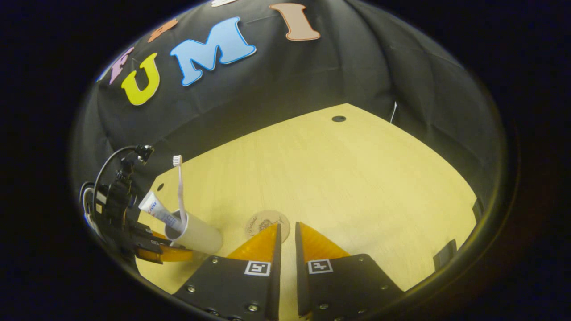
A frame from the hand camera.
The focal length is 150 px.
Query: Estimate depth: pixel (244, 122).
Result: 22.6 inches
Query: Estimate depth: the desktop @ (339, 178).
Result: 11.2 inches
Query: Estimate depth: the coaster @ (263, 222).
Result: 10.0 inches
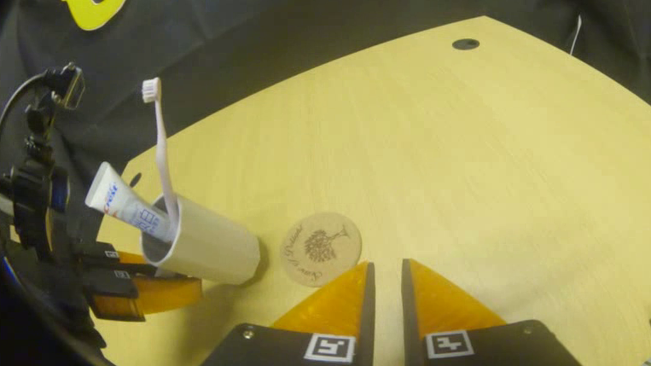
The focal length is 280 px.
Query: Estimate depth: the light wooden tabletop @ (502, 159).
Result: 9.5 inches
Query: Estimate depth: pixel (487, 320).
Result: 3.2 inches
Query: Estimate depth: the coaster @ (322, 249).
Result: 10.3 inches
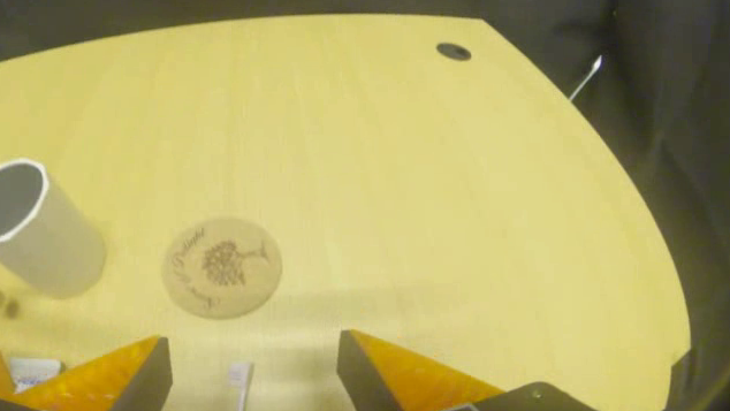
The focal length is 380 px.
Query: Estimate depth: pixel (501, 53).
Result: 21.4 inches
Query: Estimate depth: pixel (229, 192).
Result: 12.3 inches
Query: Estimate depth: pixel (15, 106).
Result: 14.5 inches
